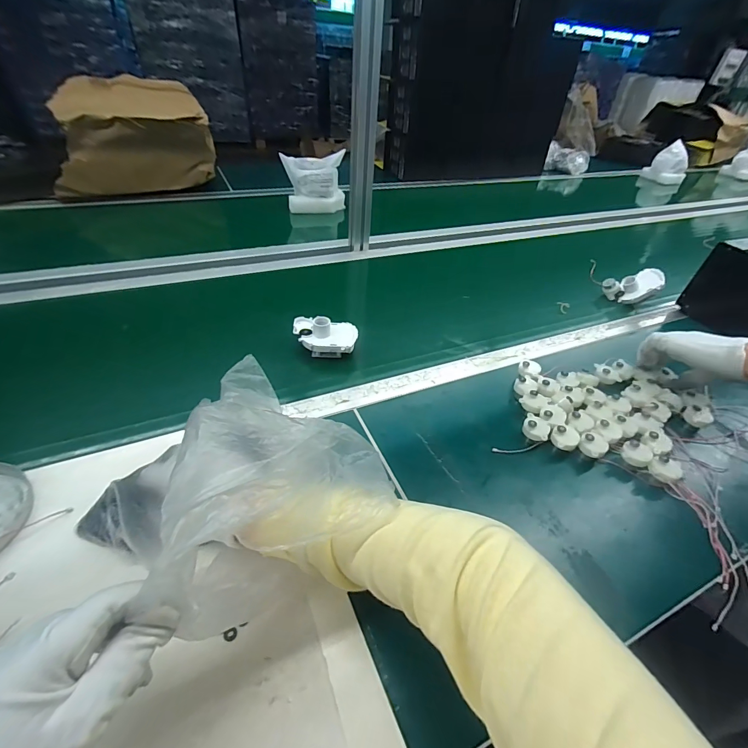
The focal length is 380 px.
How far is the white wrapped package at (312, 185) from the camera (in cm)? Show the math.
Edge pixels: (278, 153), (345, 153)
True size ≈ 20.3 cm
Size in the image = 345 - 278 = 67 px
Distance from the camera = focal length · true size / size in the image = 380 · 20.3 / 67 = 115.1 cm
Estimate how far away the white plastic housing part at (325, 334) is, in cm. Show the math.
Edge pixels: (292, 332), (358, 332)
True size ≈ 10.8 cm
Size in the image = 358 - 292 = 66 px
Distance from the camera = focal length · true size / size in the image = 380 · 10.8 / 66 = 62.2 cm
